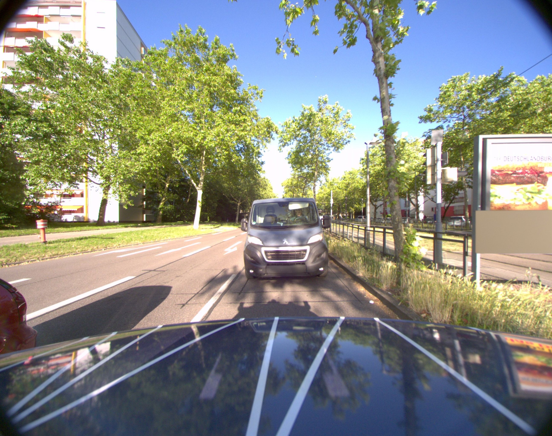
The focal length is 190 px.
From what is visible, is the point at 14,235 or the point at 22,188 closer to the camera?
the point at 14,235

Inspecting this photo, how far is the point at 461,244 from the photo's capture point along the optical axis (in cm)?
353

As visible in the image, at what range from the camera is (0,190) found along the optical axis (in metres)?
13.3

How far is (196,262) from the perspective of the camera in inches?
311

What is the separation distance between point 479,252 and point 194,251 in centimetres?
1089

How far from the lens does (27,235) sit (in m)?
13.0

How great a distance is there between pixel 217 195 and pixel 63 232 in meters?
38.7

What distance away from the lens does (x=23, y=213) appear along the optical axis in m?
15.0

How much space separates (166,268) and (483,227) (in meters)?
8.56

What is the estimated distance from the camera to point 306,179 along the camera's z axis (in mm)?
26594

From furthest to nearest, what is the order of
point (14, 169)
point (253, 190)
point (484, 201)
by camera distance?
1. point (253, 190)
2. point (14, 169)
3. point (484, 201)

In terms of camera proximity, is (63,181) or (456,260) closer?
(456,260)

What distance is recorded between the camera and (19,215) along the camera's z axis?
14.4 metres

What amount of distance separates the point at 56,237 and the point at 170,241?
274 inches

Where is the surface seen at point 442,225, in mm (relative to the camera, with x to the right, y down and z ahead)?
(4665, 142, 5477)

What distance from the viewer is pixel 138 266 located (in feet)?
24.6

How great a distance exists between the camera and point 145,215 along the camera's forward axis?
4190 centimetres

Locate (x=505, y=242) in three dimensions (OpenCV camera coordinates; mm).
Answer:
(3736, 363, 3172)

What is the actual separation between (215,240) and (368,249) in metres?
12.0

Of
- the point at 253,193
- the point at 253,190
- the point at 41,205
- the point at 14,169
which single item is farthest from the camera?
the point at 253,193

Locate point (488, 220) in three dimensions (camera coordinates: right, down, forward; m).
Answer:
(3.43, 0.00, 3.15)

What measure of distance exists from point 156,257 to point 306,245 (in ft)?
26.7

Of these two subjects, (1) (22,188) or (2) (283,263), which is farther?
(1) (22,188)
